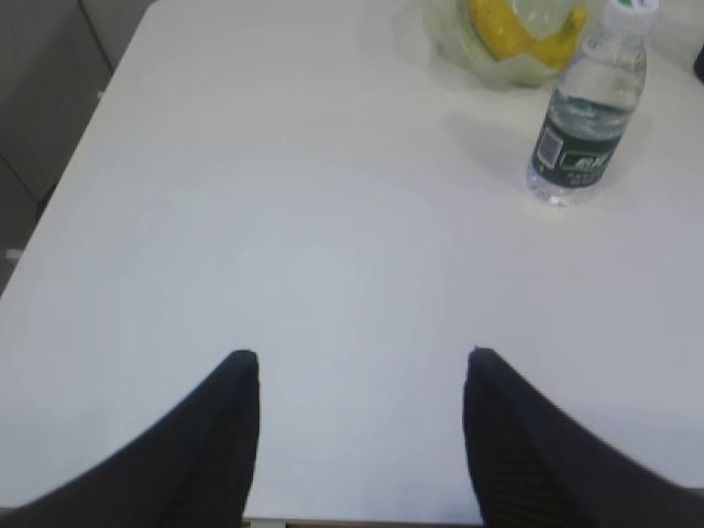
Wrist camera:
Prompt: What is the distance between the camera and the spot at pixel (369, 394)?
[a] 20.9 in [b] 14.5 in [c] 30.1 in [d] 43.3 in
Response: b

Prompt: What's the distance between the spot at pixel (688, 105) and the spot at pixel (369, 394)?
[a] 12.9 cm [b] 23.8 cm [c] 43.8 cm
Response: c

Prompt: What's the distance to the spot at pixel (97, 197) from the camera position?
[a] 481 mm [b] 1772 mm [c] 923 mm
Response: a

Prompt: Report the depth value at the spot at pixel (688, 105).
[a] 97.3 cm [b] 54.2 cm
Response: b

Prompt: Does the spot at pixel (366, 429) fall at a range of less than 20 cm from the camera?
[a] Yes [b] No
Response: b

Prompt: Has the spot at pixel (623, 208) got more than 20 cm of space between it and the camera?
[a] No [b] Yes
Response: b

